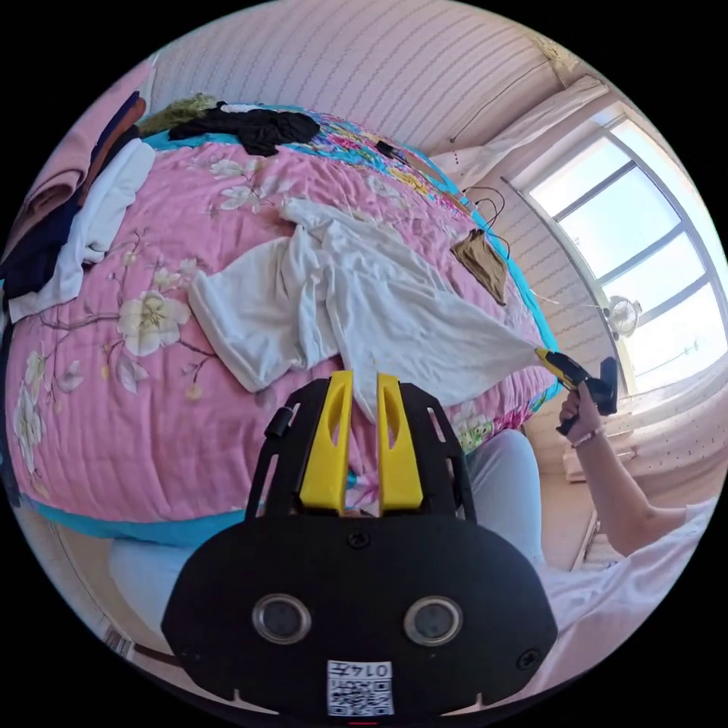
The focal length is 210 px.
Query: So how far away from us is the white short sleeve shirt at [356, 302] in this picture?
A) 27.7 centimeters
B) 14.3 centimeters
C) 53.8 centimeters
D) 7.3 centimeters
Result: A) 27.7 centimeters
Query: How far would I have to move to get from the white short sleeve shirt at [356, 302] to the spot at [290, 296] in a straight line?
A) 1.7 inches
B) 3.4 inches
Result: B) 3.4 inches
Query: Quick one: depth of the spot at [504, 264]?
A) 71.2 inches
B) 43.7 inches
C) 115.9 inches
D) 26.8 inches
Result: D) 26.8 inches
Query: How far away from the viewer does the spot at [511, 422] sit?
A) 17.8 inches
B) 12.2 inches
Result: A) 17.8 inches
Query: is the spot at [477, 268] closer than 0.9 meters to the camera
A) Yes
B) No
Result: A) Yes
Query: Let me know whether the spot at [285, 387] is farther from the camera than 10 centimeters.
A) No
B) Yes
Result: B) Yes
